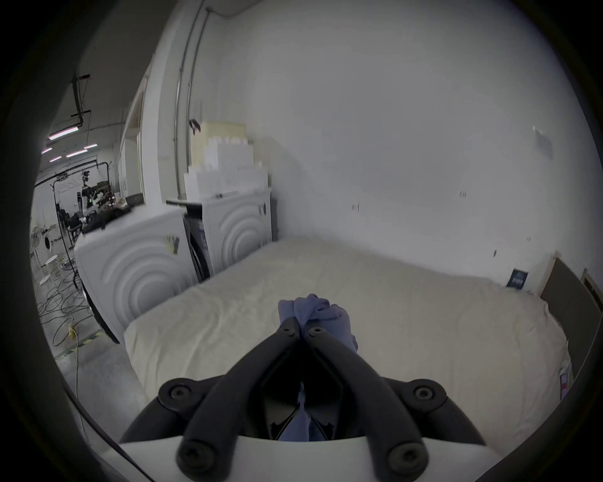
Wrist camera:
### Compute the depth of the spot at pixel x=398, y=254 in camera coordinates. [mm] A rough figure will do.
1021 millimetres

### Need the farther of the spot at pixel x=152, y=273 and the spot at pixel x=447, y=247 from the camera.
the spot at pixel x=447, y=247

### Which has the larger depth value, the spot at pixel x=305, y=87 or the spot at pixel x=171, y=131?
the spot at pixel x=171, y=131

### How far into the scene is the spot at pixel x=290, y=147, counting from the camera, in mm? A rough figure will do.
1166 millimetres

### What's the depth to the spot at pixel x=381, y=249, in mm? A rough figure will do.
1075 millimetres

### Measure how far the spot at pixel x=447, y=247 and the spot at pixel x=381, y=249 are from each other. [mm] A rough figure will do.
433 millimetres

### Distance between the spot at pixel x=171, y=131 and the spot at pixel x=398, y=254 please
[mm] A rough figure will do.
2073 millimetres

